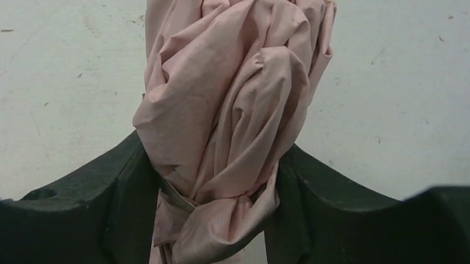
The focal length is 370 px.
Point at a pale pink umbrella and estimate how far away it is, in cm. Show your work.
Pixel: (241, 7)
Endpoints: (142, 101), (304, 118)
Size in pixels = √((304 − 142)² + (118 − 101)²) = 163 px
Real size ≈ 4.3 cm
Depth = focal length × real size ÷ size in pixels = 370 × 4.3 ÷ 163 = 9.8 cm
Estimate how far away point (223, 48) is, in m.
0.09
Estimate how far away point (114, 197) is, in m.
0.08
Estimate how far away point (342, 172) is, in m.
0.23
